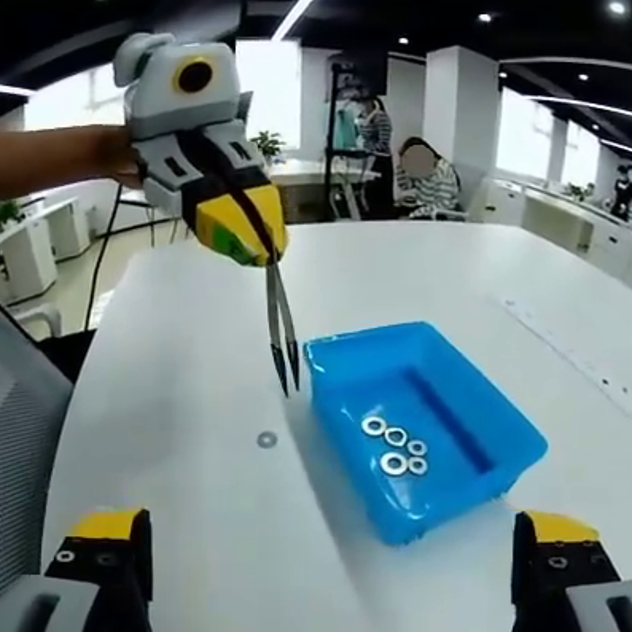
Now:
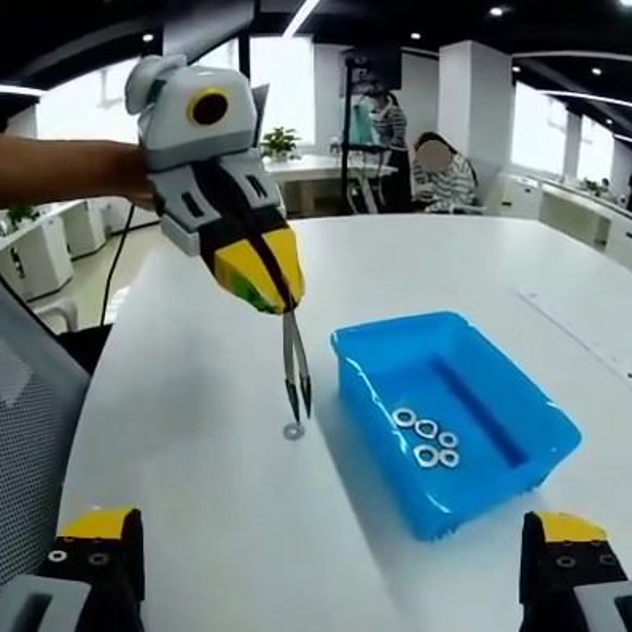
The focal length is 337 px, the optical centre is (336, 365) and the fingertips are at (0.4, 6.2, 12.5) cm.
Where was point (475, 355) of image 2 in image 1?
[445, 365]
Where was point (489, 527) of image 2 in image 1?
[456, 533]
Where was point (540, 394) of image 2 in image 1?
[507, 402]
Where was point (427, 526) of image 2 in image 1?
[394, 532]
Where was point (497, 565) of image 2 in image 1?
[464, 570]
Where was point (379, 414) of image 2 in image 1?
[350, 423]
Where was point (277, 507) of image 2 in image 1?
[251, 513]
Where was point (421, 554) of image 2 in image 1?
[388, 560]
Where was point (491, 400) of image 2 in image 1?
[460, 408]
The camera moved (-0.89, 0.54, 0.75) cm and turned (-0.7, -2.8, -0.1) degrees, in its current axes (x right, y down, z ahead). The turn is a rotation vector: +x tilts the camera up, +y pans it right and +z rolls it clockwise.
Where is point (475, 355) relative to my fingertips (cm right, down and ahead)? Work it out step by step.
Match in image 1: (445, 365)
Lens distortion: too large to triangulate
Depth ≈ 26.9 cm
Right of the camera ≈ 11.8 cm
Down from the camera ≈ -0.8 cm
From the fingertips = (right, down, depth) - fingertips = (11.8, -0.8, 26.9) - (0.4, 6.2, 12.5) = (11.4, -7.0, 14.4) cm
Between the fingers? no
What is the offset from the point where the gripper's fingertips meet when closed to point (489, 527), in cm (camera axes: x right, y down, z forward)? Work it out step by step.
Match in image 1: (456, 533)
Lens distortion: too large to triangulate
Depth ≈ 18.3 cm
Right of the camera ≈ 9.9 cm
Down from the camera ≈ 10.5 cm
From the fingertips = (right, down, depth) - fingertips = (9.9, 10.5, 18.3) - (0.4, 6.2, 12.5) = (9.5, 4.3, 5.8) cm
Between the fingers? no
